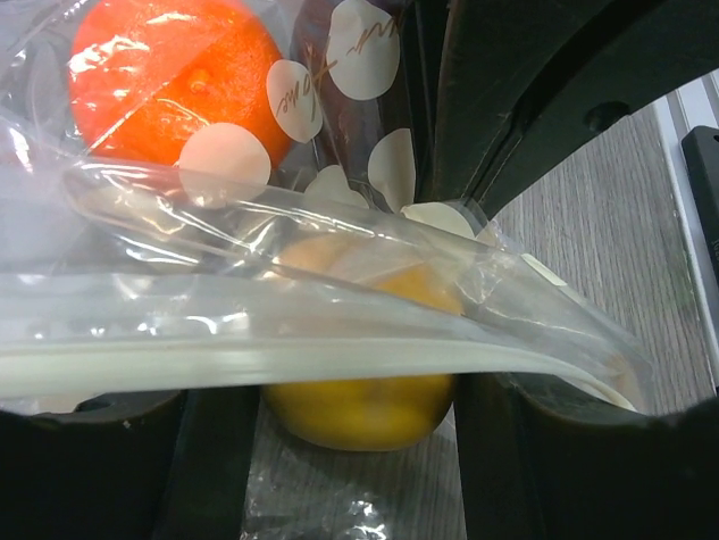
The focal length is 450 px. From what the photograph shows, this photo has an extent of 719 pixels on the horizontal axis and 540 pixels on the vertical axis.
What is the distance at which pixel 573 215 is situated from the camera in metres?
0.216

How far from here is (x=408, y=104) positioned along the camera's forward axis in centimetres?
12.7

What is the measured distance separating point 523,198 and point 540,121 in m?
0.129

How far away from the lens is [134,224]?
0.363 feet

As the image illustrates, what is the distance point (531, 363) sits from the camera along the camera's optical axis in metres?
0.088

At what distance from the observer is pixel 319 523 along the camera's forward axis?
0.134m

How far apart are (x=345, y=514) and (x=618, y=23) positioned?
14.0 centimetres

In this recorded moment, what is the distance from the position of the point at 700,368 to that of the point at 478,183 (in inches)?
5.49

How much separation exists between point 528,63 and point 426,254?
0.052m

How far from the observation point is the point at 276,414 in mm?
101

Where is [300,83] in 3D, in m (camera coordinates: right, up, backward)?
(-0.017, 0.053, -0.127)

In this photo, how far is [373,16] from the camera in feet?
0.396

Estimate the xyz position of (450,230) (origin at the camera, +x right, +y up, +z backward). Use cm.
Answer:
(2.5, 1.1, -12.2)

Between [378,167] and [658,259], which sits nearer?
[378,167]

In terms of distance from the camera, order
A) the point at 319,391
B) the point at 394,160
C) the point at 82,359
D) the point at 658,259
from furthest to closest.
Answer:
the point at 658,259, the point at 394,160, the point at 319,391, the point at 82,359

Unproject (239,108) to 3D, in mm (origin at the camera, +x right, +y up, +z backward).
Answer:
(-33, 45, -123)

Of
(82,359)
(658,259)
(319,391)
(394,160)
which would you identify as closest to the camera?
(82,359)

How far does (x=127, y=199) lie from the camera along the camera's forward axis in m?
0.114

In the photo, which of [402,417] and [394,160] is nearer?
[402,417]

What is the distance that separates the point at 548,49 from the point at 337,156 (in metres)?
0.068

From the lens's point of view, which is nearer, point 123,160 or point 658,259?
point 123,160

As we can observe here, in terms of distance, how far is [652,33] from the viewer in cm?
6.8
